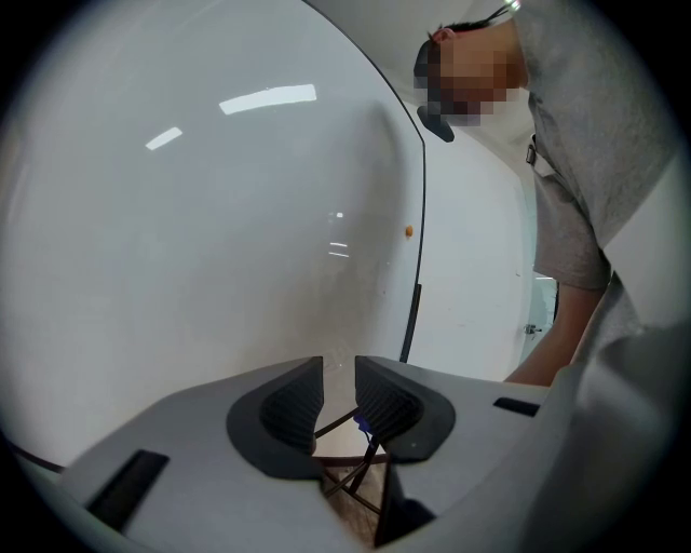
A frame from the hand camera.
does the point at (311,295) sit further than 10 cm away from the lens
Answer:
yes
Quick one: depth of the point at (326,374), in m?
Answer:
0.234 m
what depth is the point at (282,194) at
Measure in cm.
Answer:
15.6 cm
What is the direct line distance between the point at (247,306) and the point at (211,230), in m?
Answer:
0.077 m
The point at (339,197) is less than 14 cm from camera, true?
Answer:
no
